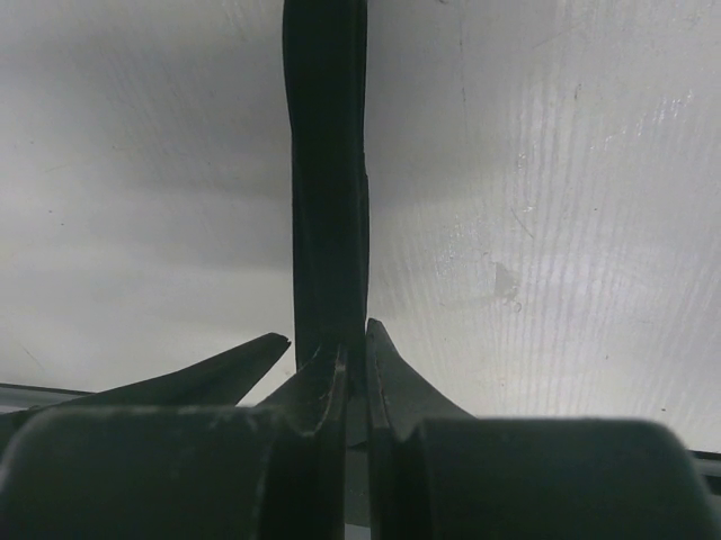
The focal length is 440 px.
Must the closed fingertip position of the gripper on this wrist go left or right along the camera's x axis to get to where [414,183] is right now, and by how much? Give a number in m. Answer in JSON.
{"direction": "right", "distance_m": 0.021}

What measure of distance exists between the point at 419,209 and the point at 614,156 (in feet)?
0.220

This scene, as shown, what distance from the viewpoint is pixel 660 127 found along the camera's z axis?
0.430 ft

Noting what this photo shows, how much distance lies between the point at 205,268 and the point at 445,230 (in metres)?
0.122

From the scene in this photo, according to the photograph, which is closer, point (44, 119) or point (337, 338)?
point (337, 338)

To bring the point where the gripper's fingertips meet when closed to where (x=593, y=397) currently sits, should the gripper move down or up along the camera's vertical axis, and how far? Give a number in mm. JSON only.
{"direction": "down", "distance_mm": 43}

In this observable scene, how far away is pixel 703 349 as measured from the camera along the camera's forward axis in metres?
0.182

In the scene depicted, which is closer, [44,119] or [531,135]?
[531,135]

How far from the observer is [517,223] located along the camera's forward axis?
16.3 centimetres

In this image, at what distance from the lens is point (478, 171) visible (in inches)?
6.04

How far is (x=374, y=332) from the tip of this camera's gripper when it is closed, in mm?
22

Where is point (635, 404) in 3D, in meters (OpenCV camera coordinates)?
(0.134, 0.063, 0.214)

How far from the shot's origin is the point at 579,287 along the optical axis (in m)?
0.176

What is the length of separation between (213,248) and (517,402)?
17.6 centimetres

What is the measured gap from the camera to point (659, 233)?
0.502ft

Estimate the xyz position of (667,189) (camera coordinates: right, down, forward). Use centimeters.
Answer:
(10.0, -2.8, 14.2)

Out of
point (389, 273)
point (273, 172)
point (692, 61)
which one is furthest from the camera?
point (389, 273)

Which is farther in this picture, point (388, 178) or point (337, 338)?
point (388, 178)

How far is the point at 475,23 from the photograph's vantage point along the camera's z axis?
12.4 centimetres

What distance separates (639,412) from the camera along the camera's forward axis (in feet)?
0.713

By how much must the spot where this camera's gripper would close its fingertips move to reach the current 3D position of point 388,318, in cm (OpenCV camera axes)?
(1.4, 0.3, 6.5)

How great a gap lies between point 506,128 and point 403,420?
0.357ft

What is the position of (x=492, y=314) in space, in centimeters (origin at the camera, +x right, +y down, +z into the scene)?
(5.9, 1.7, 19.6)

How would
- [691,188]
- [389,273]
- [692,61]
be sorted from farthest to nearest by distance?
[389,273], [691,188], [692,61]

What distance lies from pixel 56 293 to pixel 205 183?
15.5 centimetres

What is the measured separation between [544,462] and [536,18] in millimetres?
128

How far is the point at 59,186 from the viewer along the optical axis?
0.206 m
